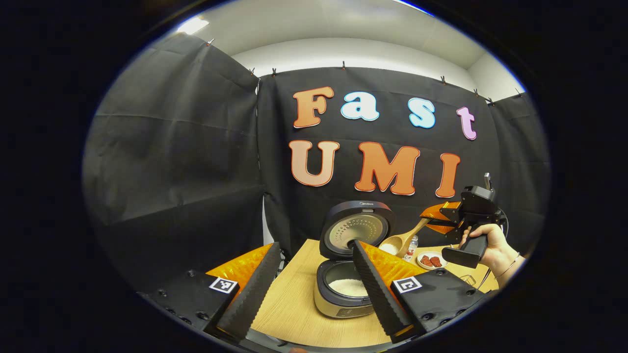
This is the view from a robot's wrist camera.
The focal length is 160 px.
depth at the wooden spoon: 27.9 centimeters
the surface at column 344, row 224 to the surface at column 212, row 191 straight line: 58.1 centimeters
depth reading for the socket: no socket in view
